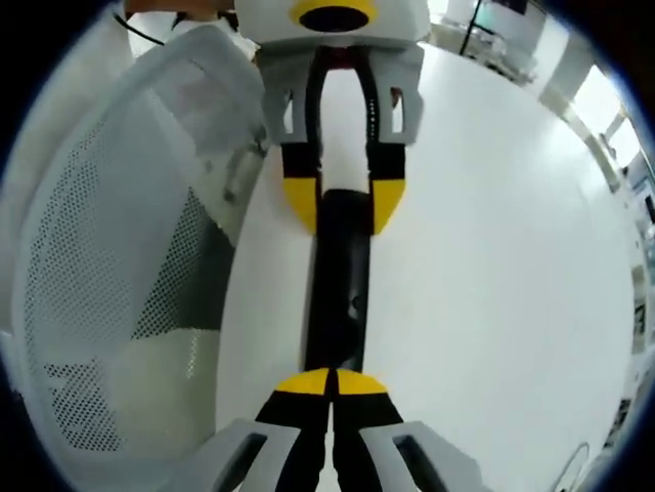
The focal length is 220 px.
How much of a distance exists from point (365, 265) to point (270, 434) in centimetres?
12.5

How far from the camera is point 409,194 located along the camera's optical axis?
17.7 centimetres

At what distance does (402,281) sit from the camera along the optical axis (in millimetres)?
157

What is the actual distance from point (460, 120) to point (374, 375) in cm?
32.3

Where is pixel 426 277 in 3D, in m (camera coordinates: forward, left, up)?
(0.157, -0.077, -0.013)

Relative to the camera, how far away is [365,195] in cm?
16.7

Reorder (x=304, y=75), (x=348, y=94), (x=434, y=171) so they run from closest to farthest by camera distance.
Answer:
(x=304, y=75) → (x=434, y=171) → (x=348, y=94)

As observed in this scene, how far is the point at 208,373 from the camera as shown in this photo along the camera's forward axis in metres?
0.73

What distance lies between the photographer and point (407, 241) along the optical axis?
0.542 ft

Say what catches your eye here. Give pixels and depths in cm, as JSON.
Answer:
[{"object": "remote", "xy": [338, 287], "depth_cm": 14.7}]

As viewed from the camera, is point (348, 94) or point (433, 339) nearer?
point (433, 339)

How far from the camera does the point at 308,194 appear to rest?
0.14 metres

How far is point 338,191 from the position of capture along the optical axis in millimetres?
169

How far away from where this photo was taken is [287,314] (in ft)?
0.50

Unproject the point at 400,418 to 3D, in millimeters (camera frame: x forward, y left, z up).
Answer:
(60, -26, -57)

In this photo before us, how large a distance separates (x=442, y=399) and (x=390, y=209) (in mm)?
155

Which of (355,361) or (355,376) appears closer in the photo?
(355,376)

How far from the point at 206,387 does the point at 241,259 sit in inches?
35.77
